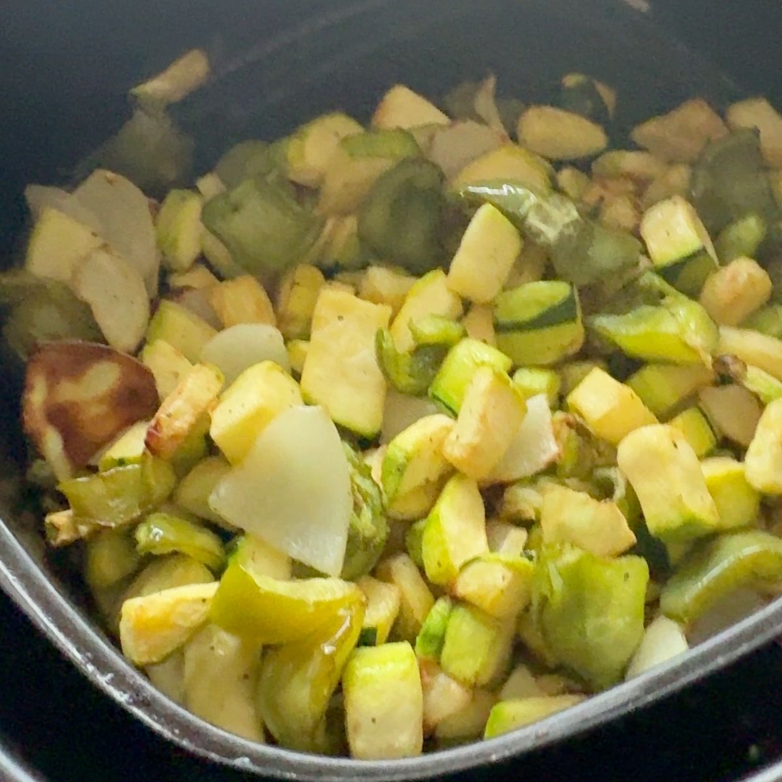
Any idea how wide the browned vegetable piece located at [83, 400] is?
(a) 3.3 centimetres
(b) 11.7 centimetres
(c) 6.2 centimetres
a
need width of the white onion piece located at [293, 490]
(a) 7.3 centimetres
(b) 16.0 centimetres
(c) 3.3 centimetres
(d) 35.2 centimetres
c
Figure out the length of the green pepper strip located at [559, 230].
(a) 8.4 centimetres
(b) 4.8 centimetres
b
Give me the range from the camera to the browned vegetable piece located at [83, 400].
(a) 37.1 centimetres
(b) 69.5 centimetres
a
